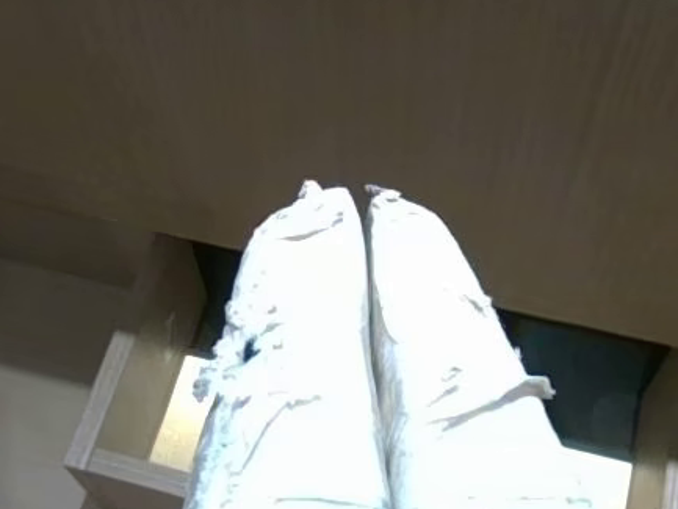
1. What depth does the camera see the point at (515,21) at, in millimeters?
Looks like 431 millimeters.
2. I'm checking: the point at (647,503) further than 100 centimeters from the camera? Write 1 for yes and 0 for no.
0
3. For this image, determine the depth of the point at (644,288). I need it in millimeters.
Depth: 584 millimeters.
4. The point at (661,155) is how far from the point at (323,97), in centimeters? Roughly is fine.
Straight line: 16 centimeters.
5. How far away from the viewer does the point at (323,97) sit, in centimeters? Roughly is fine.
It's 51 centimeters away.
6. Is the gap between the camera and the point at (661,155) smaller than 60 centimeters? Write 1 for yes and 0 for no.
1
